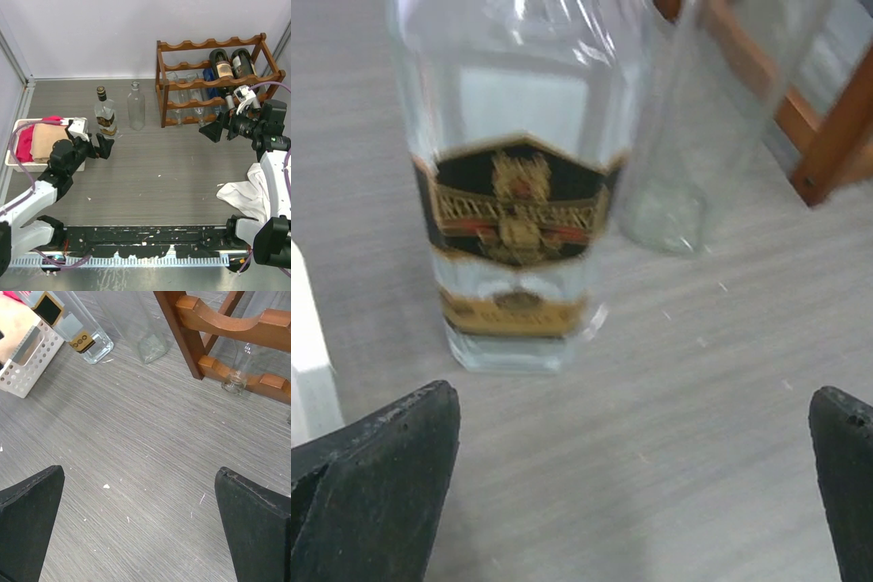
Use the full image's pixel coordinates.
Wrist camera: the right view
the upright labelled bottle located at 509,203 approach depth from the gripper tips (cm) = 7
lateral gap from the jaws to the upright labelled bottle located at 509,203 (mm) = left 40
